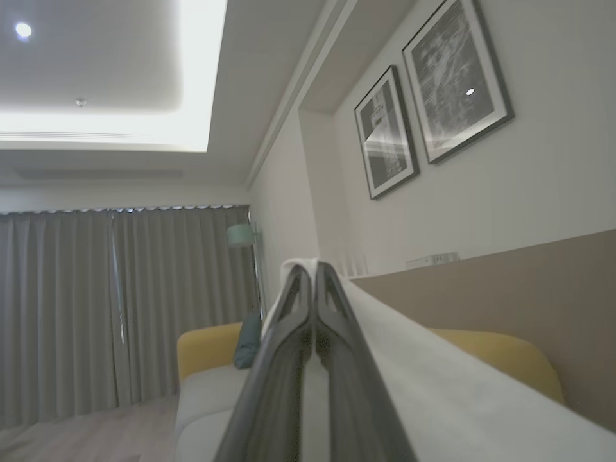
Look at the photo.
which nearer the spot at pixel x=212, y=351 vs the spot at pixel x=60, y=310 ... the spot at pixel x=212, y=351
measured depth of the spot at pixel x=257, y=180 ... 3.56 m
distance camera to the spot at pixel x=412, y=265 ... 1.30 m
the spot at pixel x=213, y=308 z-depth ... 3.63 m
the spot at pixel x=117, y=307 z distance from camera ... 3.28 m
